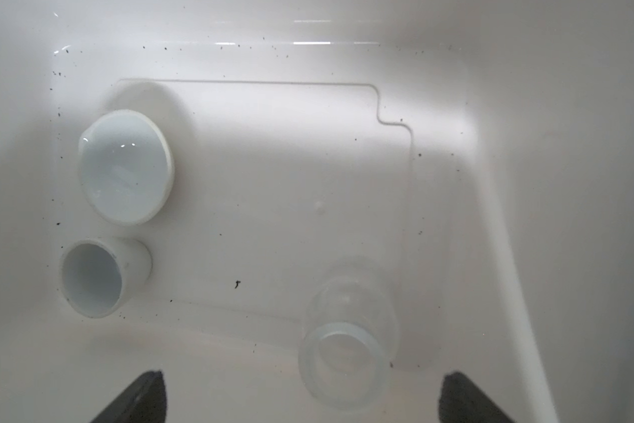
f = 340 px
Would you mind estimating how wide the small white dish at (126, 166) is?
~6.0 centimetres
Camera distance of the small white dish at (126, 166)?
~20.6 centimetres
